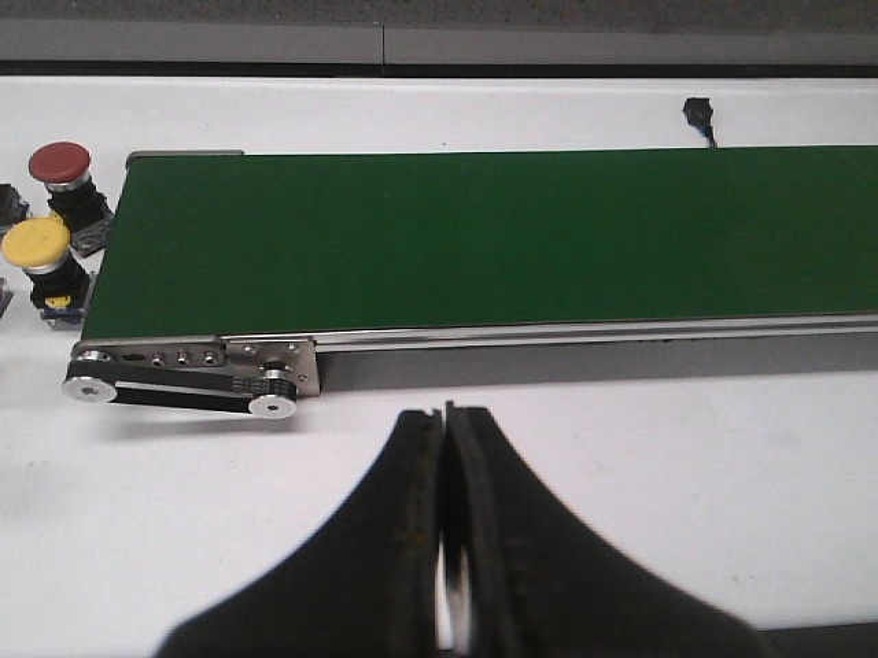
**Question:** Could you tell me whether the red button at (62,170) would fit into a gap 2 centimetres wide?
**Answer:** no

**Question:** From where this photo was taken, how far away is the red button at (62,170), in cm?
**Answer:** approximately 44.5 centimetres

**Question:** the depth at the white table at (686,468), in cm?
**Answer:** approximately 42.3 centimetres

